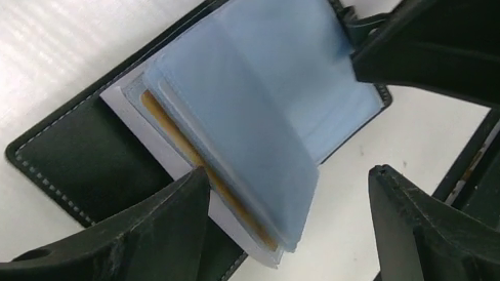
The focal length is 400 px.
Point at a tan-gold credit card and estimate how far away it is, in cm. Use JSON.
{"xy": [150, 103], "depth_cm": 14.8}
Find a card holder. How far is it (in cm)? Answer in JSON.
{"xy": [79, 155], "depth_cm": 16.1}
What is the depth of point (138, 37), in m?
0.17
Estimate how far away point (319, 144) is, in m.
0.21
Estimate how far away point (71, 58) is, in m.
0.16
